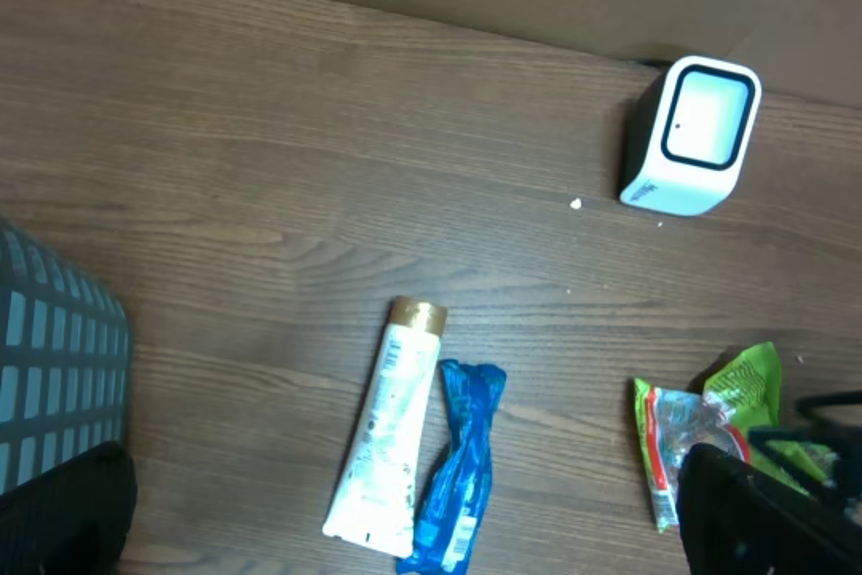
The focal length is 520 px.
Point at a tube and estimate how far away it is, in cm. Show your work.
Location: (369, 519)
Edges: (365, 545), (439, 307)
Apparent size = sqrt((439 - 365)**2 + (545 - 307)**2) = 249 px
Real size ~ 21.0 cm
Depth = focal length * real size / apparent size = 520 * 21.0 / 249 = 43.9 cm
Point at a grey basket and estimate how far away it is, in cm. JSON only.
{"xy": [10, 345], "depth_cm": 24.5}
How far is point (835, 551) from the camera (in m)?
0.061
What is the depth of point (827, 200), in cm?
54.1
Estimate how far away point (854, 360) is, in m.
0.513
